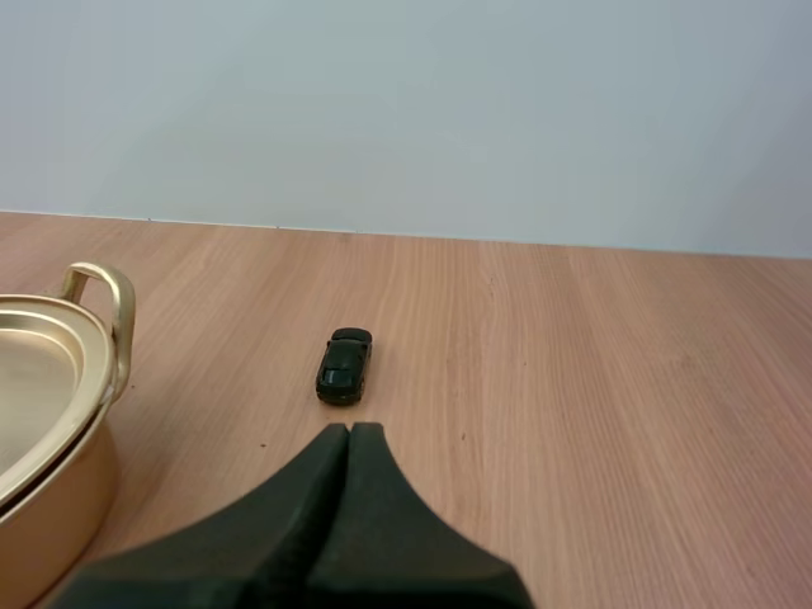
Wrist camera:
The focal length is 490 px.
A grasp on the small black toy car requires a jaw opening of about 0.027m.
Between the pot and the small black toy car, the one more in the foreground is the pot.
